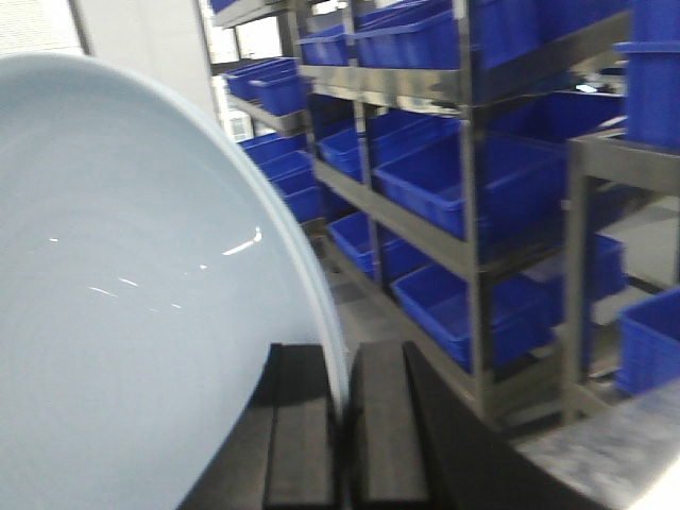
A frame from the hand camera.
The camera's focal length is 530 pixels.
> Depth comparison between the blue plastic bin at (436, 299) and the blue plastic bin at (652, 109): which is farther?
The blue plastic bin at (436, 299)
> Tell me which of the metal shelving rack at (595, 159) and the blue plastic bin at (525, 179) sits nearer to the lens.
The metal shelving rack
